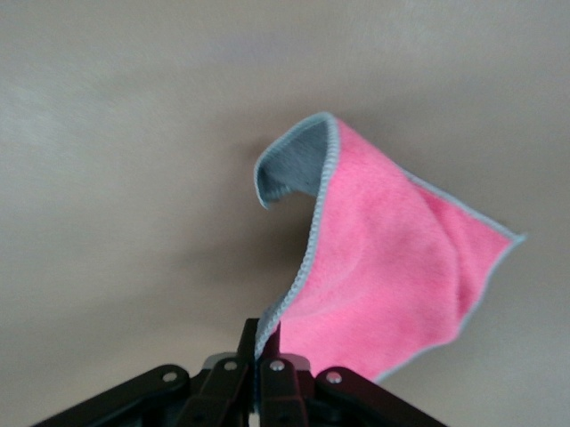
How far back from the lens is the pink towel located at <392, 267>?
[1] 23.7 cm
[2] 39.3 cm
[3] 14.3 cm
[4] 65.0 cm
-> [1] 23.7 cm
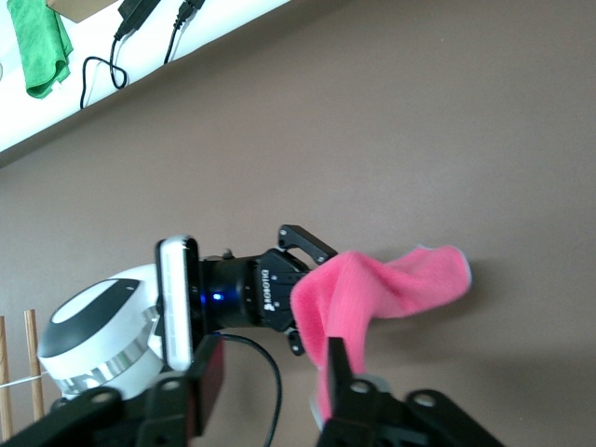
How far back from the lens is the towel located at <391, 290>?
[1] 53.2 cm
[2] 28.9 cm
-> [2] 28.9 cm
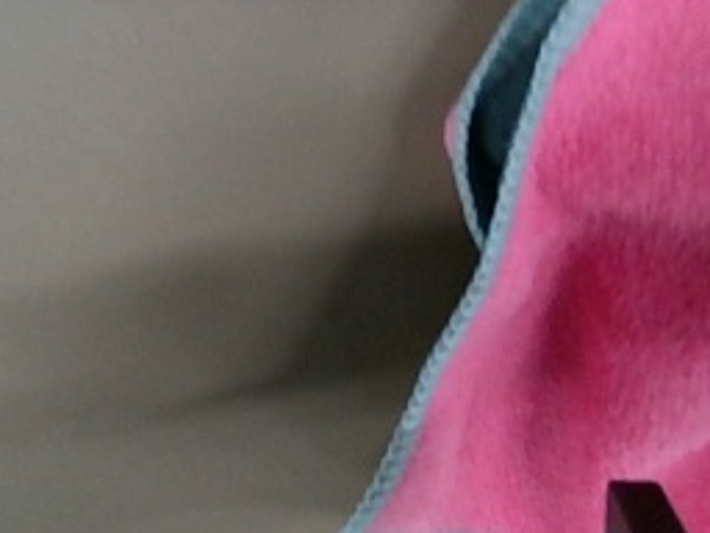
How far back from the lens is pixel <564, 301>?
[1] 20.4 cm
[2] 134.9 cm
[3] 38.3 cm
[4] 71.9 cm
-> [1] 20.4 cm
